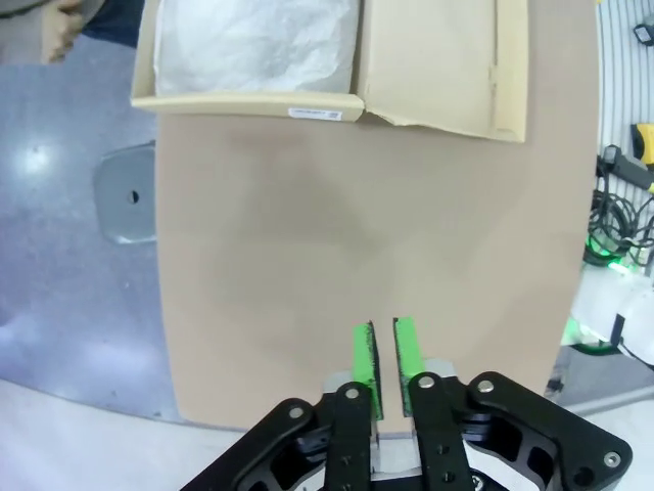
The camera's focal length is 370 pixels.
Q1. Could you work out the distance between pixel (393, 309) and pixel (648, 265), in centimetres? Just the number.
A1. 56.6

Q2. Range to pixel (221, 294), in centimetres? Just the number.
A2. 45.9

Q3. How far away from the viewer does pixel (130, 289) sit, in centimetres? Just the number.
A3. 141.5

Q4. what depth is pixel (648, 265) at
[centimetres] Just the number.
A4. 54.7

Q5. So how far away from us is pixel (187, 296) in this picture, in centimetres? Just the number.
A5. 45.9

